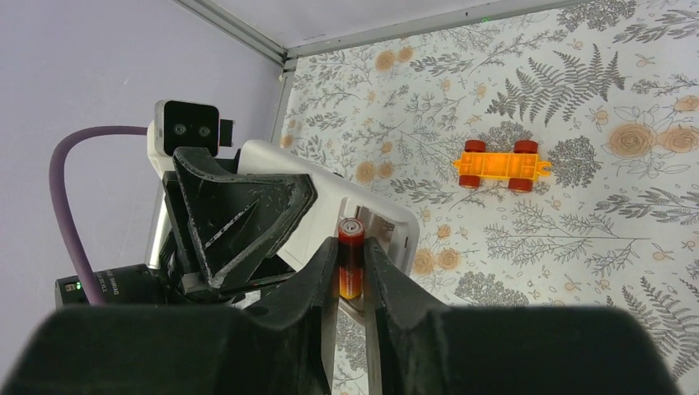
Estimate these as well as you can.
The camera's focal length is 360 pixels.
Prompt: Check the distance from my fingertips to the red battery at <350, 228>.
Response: 1.4 centimetres

